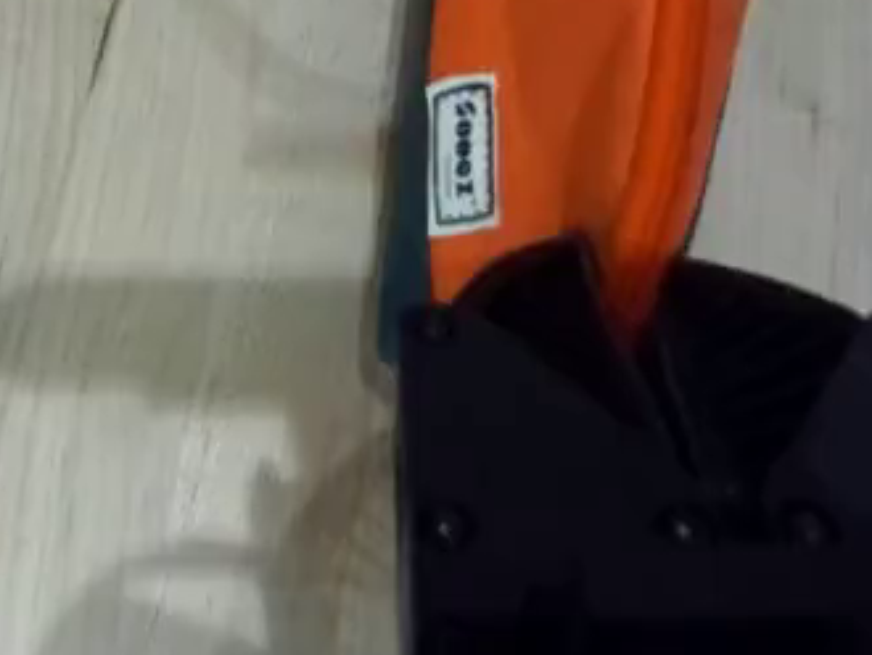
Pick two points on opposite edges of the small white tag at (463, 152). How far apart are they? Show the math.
Physical size ≈ 3.7 cm
Edges: (463, 77), (463, 233)
Apparent size = 233 − 77 = 156 px
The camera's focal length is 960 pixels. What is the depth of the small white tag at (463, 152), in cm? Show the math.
Distance from the camera = focal length × physical size / apparent size = 960 × 3.7 / 156 = 22.8 cm
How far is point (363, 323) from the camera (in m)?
0.262
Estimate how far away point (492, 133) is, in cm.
21.9
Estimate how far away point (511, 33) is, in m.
0.221
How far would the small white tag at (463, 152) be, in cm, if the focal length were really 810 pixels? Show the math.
Distance from the camera = focal length × physical size / apparent size = 810 × 3.7 / 156 = 19.2 cm
